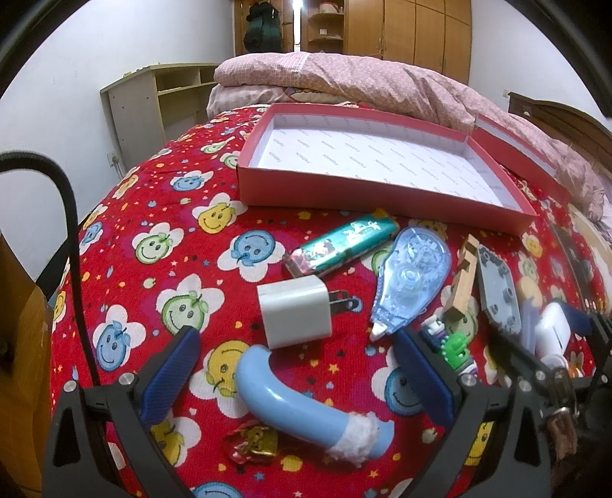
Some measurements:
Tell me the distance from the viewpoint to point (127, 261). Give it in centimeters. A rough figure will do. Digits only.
13
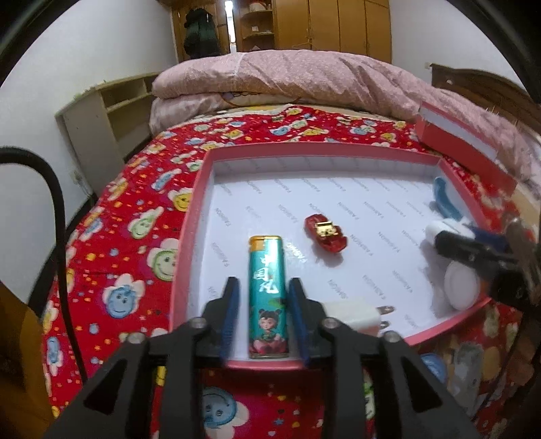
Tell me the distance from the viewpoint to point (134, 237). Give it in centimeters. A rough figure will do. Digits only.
16
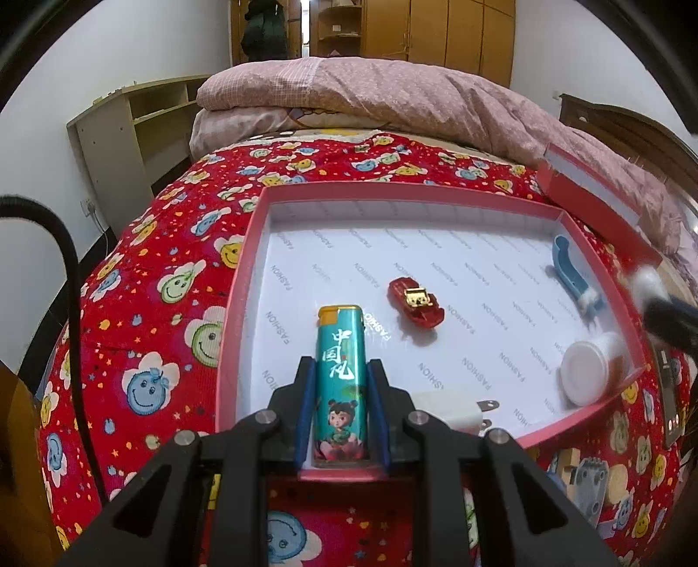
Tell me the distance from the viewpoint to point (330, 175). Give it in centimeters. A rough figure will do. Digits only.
28
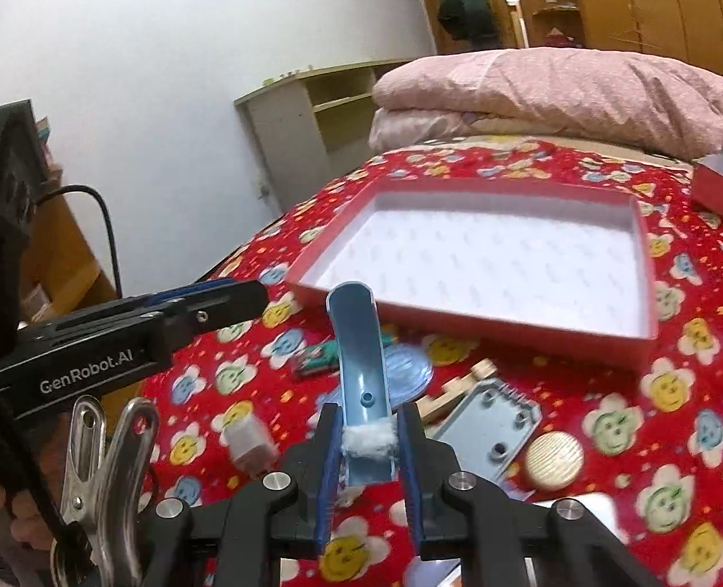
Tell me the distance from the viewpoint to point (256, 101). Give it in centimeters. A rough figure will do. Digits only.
137
